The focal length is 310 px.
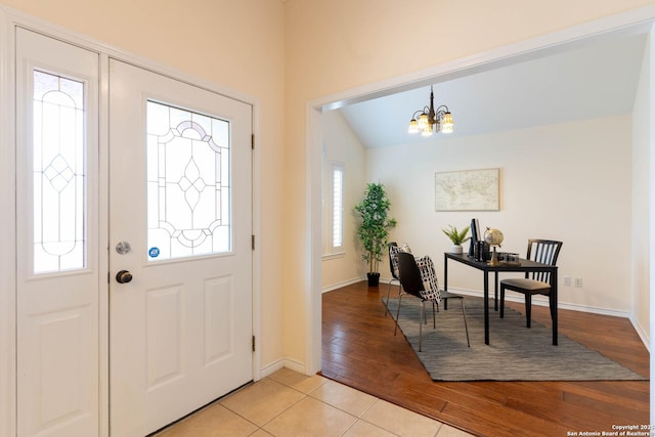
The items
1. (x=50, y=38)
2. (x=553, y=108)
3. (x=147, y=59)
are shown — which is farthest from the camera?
(x=553, y=108)

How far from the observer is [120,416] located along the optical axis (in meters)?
1.68

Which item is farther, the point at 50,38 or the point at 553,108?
the point at 553,108

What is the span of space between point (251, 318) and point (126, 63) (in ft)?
5.94

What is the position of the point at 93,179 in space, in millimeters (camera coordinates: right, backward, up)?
(-1183, -1583, 197)

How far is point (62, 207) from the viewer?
4.93 feet

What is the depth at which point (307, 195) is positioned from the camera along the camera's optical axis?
2480 millimetres

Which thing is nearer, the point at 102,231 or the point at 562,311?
the point at 102,231

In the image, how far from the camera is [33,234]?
4.66ft

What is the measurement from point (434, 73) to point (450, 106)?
2.92 metres

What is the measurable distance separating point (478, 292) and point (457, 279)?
0.34 m

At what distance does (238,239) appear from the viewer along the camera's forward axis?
7.45 feet

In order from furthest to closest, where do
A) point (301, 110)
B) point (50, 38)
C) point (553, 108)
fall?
point (553, 108), point (301, 110), point (50, 38)

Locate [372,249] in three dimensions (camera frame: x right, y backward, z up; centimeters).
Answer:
(80, -561, -55)

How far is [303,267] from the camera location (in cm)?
252

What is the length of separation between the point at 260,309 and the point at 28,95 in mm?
1817

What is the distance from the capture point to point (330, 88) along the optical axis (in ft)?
7.79

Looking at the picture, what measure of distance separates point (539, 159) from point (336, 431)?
4.35 meters

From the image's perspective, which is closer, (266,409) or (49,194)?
(49,194)

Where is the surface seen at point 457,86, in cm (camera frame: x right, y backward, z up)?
(173, -416, 176)

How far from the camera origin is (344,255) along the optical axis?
5.62 metres

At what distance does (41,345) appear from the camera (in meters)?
1.44

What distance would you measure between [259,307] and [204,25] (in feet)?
6.60
